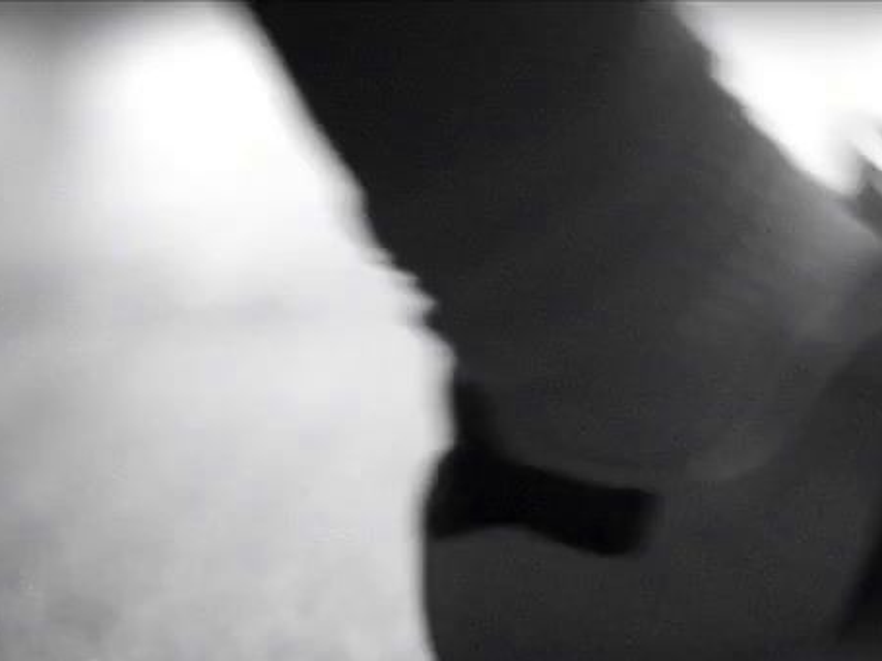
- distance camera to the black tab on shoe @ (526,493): 65 centimeters
